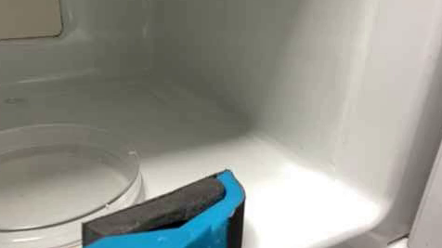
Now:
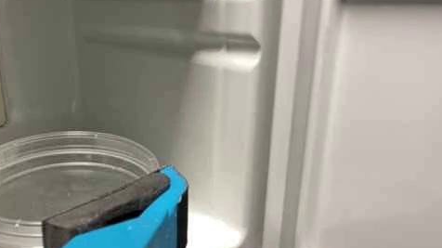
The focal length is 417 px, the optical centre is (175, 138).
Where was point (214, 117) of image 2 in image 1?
[360, 18]
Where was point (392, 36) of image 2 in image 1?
out of view
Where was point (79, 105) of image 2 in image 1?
[149, 19]
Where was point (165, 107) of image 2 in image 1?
[271, 11]
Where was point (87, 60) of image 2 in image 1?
out of view
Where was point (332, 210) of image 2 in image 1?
out of view
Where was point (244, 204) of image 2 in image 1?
[394, 162]
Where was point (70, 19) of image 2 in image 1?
out of view
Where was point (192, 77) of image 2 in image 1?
out of view
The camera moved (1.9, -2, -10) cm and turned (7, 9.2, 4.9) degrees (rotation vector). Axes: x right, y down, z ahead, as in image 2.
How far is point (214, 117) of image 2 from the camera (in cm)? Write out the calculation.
Same point in image 1: (360, 18)
Lens distortion: small
With the camera's turn undone = (360, 18) rotated by (-7, -9.2, -4.9) degrees = (273, 65)
Shift in x = 273 - 214 = 59 px
Pixels from centre = 273 - 175 = 98 px
Depth = (focal length * move right - pixels from centre * move ahead) / shift = (417 * 1.9 - 98 * (-10)) / 59 = (792.3 - (-980)) / 59 = 1772.3 / 59 = 30.0 cm
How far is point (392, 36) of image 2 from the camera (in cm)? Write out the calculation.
Same point in image 1: out of view, so can't triangulate
Depth by eye ≈ 19.1 cm
